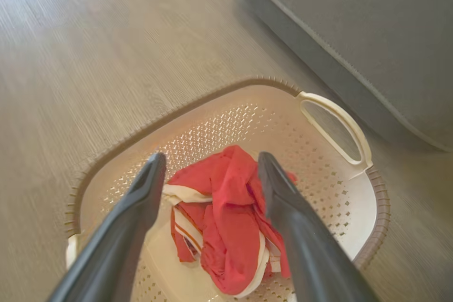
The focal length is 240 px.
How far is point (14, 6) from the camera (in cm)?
49.2
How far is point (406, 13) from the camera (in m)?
0.27
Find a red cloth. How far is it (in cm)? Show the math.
Pixel: (230, 219)
Opposite edges: (207, 158), (249, 282)
Apparent size = √((249 − 207)² + (282 − 158)²) = 131 px
Real size ≈ 14.5 cm
Distance = focal length × real size ÷ apparent size = 240 × 14.5 ÷ 131 = 26.6 cm
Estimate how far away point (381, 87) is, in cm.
33.5
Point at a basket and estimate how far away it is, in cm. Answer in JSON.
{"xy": [252, 115], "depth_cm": 34.0}
